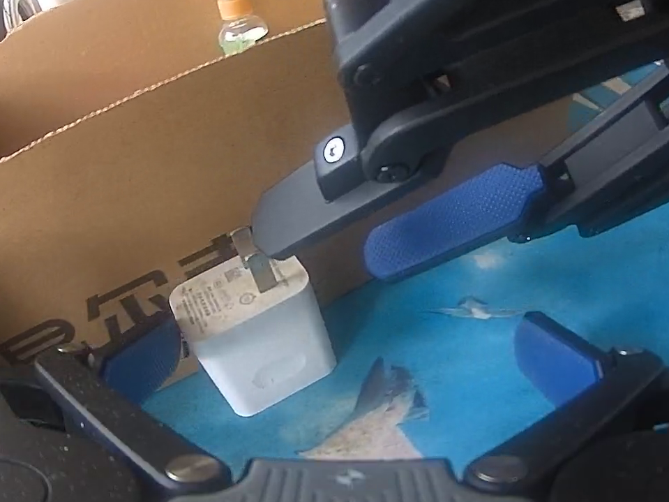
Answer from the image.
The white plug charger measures 4.4 cm across.
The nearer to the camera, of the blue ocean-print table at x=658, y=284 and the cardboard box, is the cardboard box.
